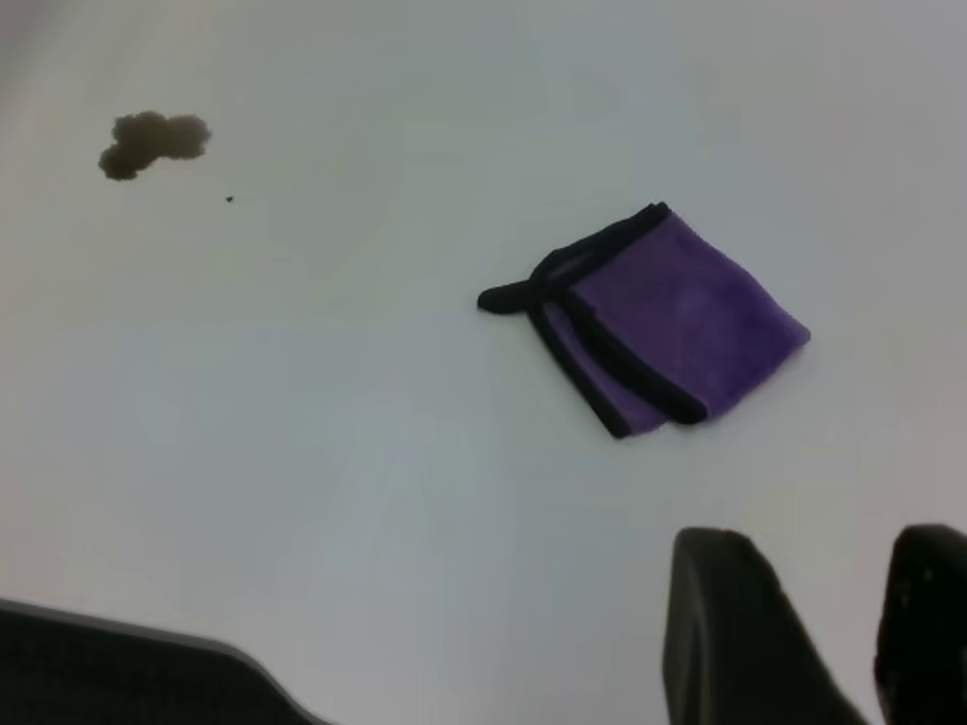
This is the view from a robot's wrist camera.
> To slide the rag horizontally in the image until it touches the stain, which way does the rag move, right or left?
left
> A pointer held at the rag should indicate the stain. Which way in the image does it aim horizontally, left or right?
left
